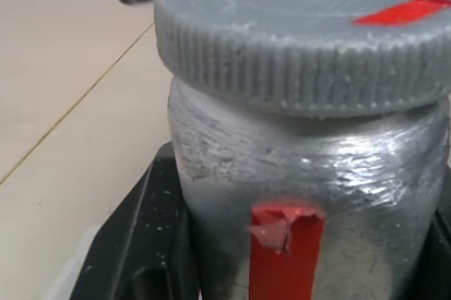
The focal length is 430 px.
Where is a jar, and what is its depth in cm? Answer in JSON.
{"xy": [348, 151], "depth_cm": 5.4}
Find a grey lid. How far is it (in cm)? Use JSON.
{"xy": [259, 23], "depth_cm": 5.2}
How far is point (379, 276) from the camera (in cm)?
6.4
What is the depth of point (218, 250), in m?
0.066
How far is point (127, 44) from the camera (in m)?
0.519
